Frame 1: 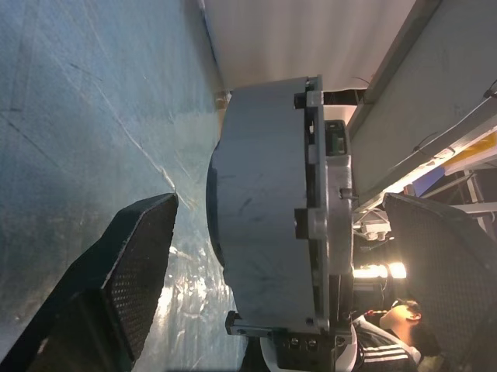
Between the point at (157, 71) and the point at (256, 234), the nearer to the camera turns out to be the point at (256, 234).
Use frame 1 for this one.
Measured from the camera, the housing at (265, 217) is 8.4cm away.
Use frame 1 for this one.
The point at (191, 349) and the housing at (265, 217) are 26.8cm apart.
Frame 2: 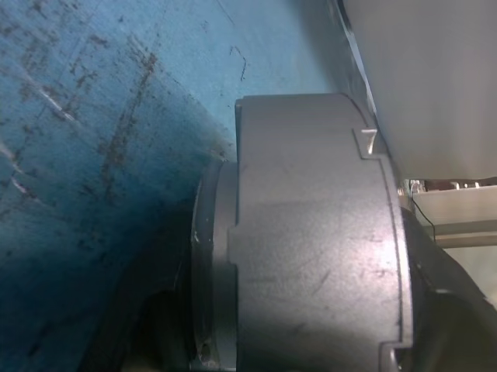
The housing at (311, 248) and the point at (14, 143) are 7.0cm apart.
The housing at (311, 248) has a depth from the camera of 5.9cm.
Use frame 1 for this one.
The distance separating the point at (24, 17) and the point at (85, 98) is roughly 4.2cm.
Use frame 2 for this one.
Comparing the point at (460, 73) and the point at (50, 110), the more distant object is the point at (460, 73).
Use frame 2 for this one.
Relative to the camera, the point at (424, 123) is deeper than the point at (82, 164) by 55.2cm.
